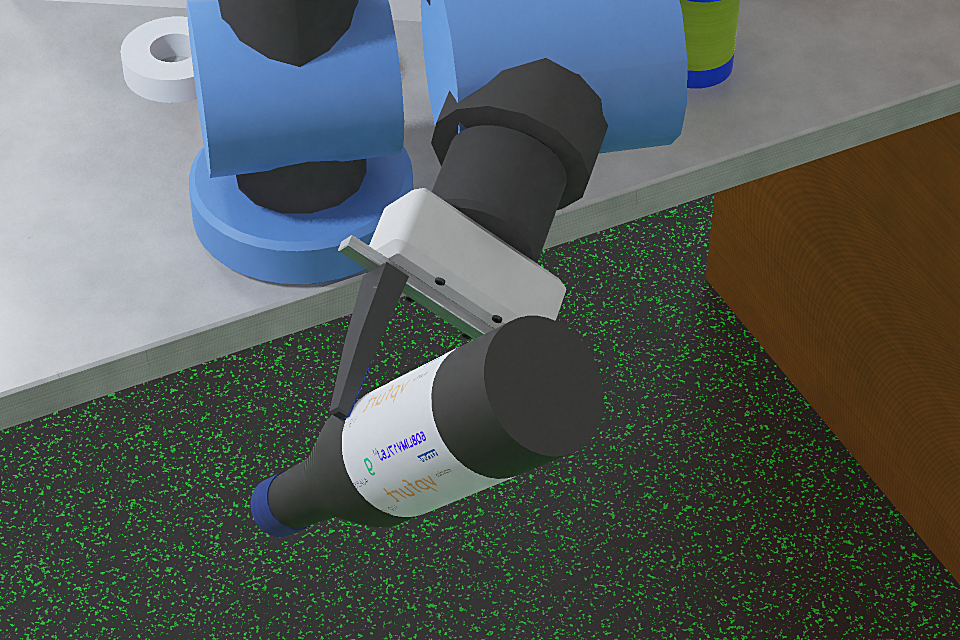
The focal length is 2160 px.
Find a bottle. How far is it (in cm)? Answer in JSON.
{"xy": [444, 431], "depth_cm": 89.8}
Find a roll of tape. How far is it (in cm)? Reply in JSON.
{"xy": [150, 66], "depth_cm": 144.3}
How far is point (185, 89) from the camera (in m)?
1.440
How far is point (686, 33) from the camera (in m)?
1.430
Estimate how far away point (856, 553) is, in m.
2.380
